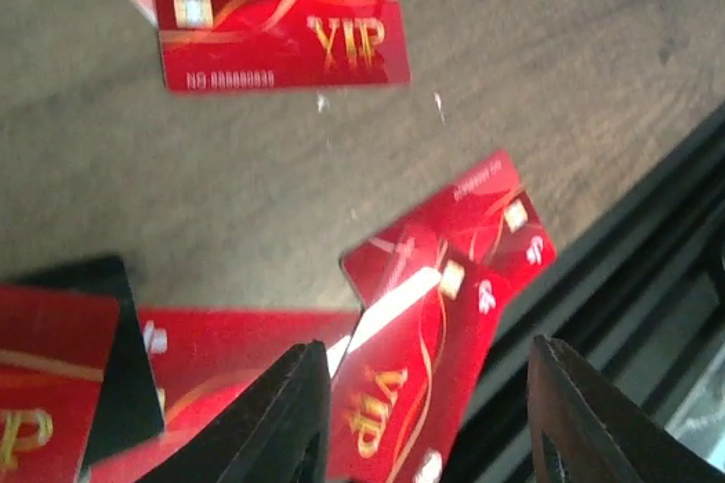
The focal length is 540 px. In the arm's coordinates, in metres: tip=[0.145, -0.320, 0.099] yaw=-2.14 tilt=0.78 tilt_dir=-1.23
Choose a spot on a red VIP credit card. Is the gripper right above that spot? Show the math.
Red VIP credit card: pixel (260, 13)
Going straight down, the gripper lands at: (283, 324)
Offset right in the picture ≈ -0.013 m
Offset up in the picture ≈ 0.101 m
Picture right, in the arm's axes = (cos(yaw), sin(yaw)) = (cos(-2.14), sin(-2.14)) = (-0.539, -0.842)
Picture up, in the arm's axes = (-sin(yaw), cos(yaw)) = (0.842, -0.539)
Move = offset right * picture right + offset up * picture up = -0.013 * (-0.539, -0.842) + 0.101 * (0.842, -0.539) = (0.092, -0.043) m
New position = tip + move = (0.145, -0.320) + (0.092, -0.043) = (0.237, -0.363) m
Distance to move = sqrt(0.092^2 + (-0.043)^2) = 0.102 m
Lined up (within 0.02 m)? 0.102 >= 0.02, so no
